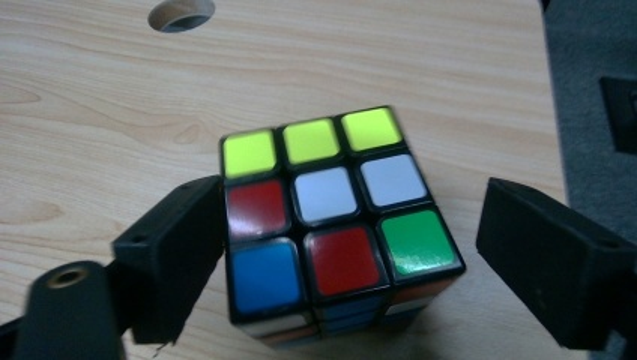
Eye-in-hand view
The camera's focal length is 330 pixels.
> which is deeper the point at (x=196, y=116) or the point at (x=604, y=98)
Comparing how far the point at (x=196, y=116) and the point at (x=604, y=98) are from the camera, the farther is the point at (x=604, y=98).
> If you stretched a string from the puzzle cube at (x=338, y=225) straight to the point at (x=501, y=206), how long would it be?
Measured in 3D, the distance from the puzzle cube at (x=338, y=225) to the point at (x=501, y=206) is 4.5 centimeters.
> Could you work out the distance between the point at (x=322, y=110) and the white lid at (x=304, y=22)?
I can't answer that: there isn't a white lid in the photo.
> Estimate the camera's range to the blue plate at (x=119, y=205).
There isn't a blue plate in this view.
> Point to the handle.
I can't spot any handle.
